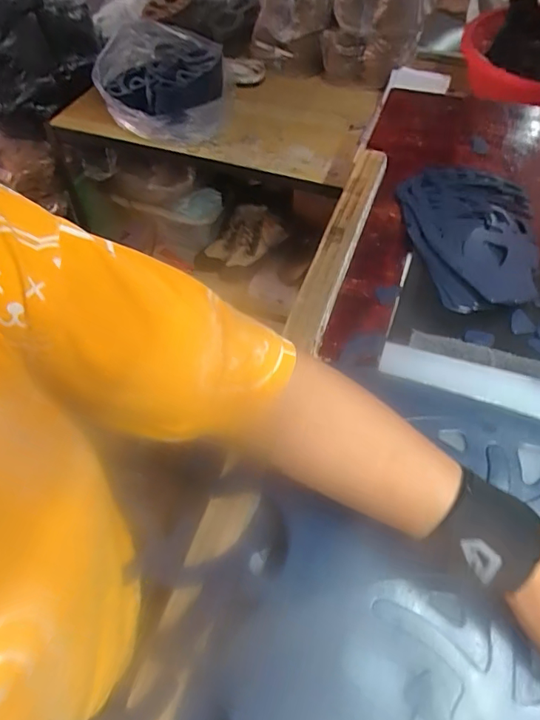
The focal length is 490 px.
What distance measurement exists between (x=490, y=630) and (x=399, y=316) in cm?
30.0

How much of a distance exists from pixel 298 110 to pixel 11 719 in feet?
3.785

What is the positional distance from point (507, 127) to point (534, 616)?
0.688 metres

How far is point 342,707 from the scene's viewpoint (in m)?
0.288

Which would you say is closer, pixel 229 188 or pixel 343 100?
pixel 343 100

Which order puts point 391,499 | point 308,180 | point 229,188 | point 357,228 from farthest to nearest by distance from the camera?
point 229,188 > point 308,180 > point 357,228 > point 391,499

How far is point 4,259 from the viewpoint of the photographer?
217 millimetres

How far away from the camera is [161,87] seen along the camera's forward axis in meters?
1.035

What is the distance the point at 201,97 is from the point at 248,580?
1.038 m

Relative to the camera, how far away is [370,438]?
0.288 meters

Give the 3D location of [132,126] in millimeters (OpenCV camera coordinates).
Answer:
(-307, -522, 1100)

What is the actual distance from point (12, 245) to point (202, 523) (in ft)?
0.807

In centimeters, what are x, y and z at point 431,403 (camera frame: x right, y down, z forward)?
(13.0, 3.5, 39.6)

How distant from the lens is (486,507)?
11.72 inches

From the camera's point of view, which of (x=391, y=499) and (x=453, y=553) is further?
(x=453, y=553)

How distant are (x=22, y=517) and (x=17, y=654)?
0.055 m

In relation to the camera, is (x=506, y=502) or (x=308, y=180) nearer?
(x=506, y=502)

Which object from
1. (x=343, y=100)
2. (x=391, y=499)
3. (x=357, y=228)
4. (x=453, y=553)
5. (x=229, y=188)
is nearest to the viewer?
(x=391, y=499)

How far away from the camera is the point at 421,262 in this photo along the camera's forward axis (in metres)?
0.551

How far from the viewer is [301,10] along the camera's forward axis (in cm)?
113.2

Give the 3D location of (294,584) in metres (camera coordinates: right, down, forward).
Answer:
(0.017, 0.155, 0.338)

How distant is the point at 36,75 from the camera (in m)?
1.194

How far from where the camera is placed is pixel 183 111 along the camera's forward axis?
105.5 cm
